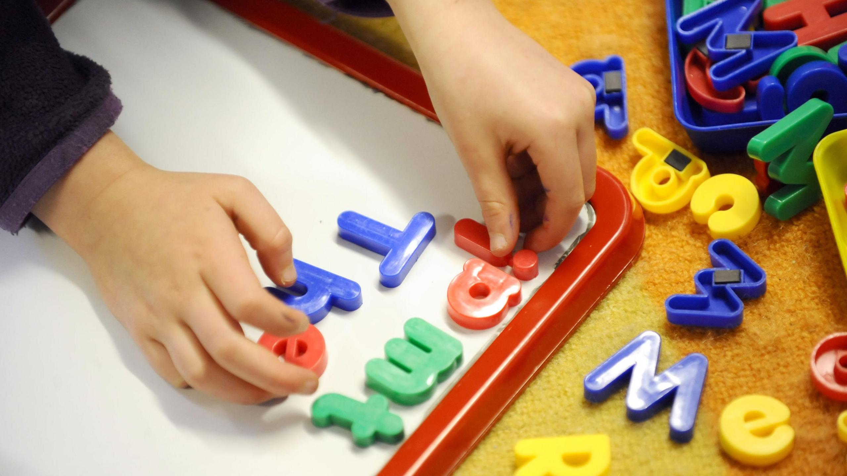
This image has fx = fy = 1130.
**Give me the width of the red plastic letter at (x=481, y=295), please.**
0.9 inches

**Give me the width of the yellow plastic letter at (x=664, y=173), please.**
1.1 inches

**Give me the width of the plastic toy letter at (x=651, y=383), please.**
1.3 inches

